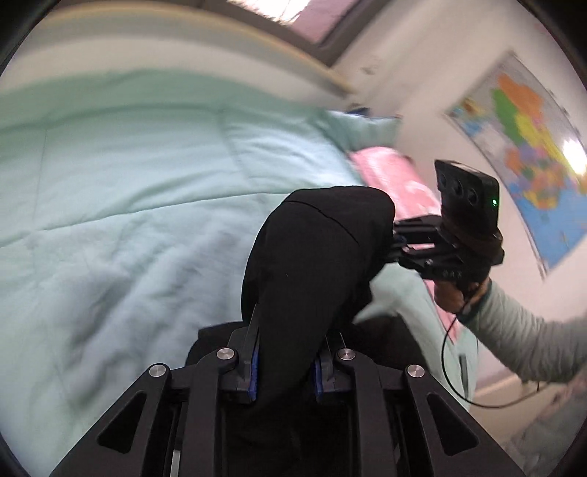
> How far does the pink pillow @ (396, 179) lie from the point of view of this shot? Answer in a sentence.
In this image, the depth of the pink pillow @ (396, 179) is roughly 70.8 cm.
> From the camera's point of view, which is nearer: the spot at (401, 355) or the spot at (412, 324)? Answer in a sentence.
Comparing how far the spot at (401, 355) and the spot at (412, 324) are from the camera, the nearer is the spot at (401, 355).
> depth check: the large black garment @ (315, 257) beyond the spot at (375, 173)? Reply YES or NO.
NO
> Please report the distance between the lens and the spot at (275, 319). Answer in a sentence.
The z-distance from the camera to the spot at (275, 319) is 8.9 cm.
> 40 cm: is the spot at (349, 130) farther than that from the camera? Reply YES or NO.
YES
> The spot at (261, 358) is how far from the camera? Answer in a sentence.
Along the camera's viewing axis, the spot at (261, 358) is 7.9 cm out.
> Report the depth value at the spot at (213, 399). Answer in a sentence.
The distance from the camera to the spot at (213, 399) is 5.1 cm.
